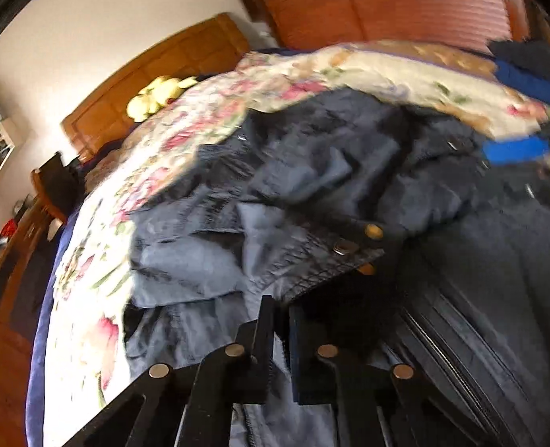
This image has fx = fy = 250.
1. Compare the spot at x=479, y=261 with the spot at x=279, y=184: which one is closer to the camera?
The spot at x=479, y=261
2. The spot at x=384, y=402 is how far from the spot at x=369, y=202? Use centimeters.
17.6 centimetres
3. How much more remote from the camera is the spot at x=229, y=237 than the spot at x=284, y=265? Use centimeters.
11.1 centimetres
4. the depth at the spot at x=272, y=408? Use centimeters.
13.1 centimetres
5. If I'm looking through this camera, how far away is the spot at x=384, y=402? Use centimeters.
5.5 centimetres
